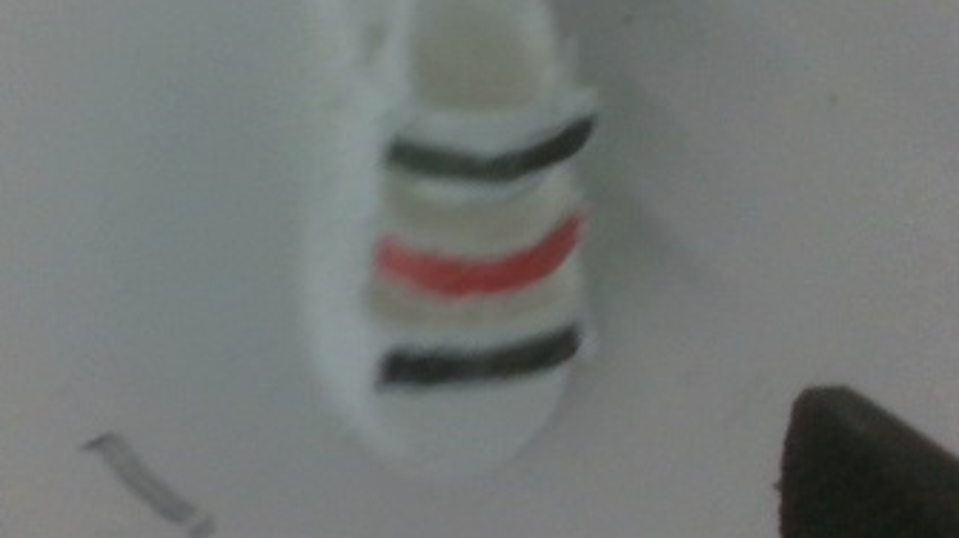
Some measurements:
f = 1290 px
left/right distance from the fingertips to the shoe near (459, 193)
right 0.6 in
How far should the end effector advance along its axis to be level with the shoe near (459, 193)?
about 4.4 in
